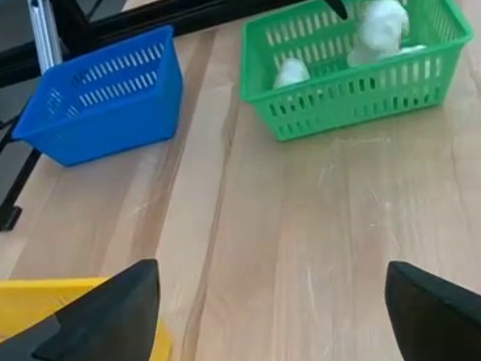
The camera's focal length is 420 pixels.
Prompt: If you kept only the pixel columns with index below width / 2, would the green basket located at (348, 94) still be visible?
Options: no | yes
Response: no

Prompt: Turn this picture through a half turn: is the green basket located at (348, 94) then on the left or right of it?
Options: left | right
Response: left

